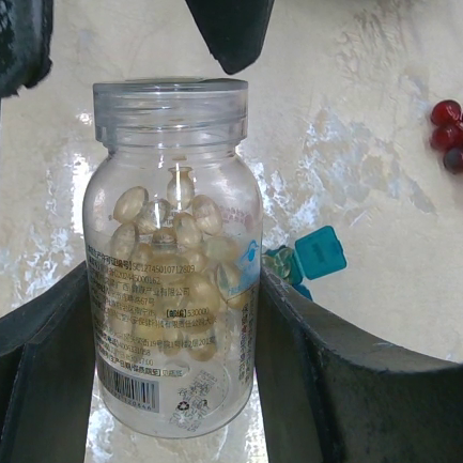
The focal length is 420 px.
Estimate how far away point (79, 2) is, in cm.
37.1
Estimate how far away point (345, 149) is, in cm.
33.3
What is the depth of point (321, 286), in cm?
30.6
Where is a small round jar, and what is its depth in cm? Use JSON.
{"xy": [173, 207], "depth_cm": 9.8}
